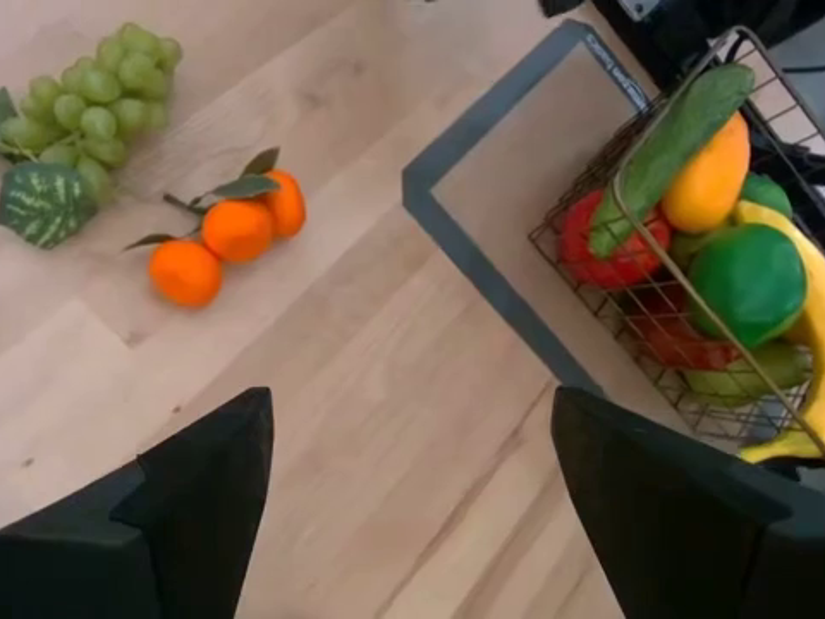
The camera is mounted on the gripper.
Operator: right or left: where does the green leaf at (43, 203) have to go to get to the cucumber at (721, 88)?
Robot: Right
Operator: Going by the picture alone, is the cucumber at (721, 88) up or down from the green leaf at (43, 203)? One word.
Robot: Up
